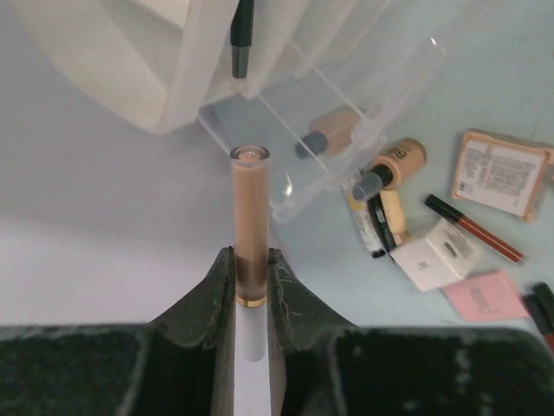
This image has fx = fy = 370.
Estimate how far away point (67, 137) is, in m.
0.522
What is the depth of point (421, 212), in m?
0.413
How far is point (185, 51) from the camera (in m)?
0.209
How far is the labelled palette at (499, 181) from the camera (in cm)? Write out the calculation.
True span: about 6.3 cm
Edges: (491, 207), (512, 141)
Span in the image = sqrt((512 - 491)^2 + (207 - 141)^2) = 69 px
Distance from the camera = focal length * true span / span in the image = 370 * 6.3 / 69 = 33.8 cm
